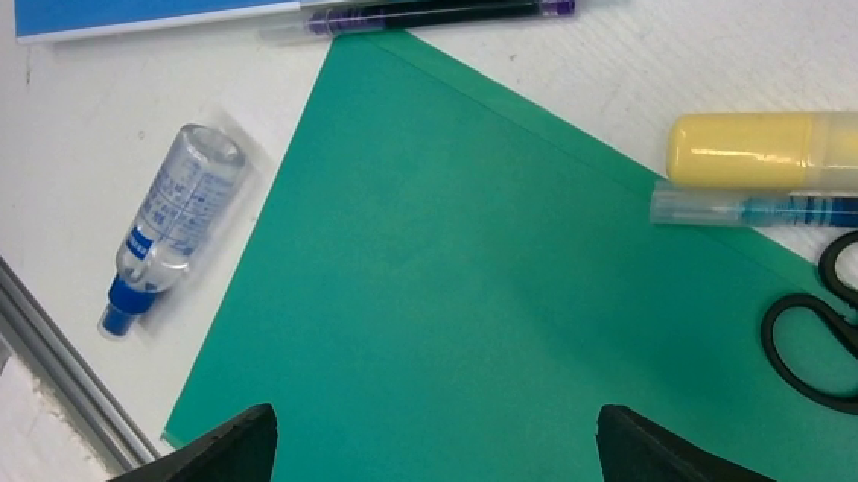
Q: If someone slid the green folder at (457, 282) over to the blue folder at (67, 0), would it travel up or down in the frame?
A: Up
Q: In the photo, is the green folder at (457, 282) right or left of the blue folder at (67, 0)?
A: Right
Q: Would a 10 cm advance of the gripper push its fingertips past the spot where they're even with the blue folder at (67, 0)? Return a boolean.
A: False
